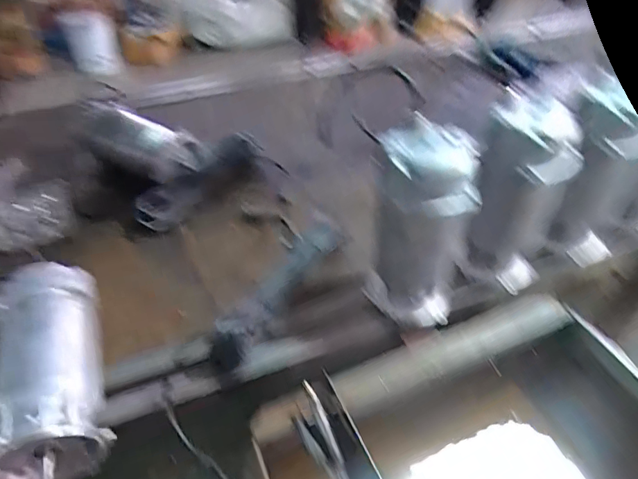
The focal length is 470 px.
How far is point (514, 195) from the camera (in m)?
0.710
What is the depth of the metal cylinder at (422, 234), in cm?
70.1
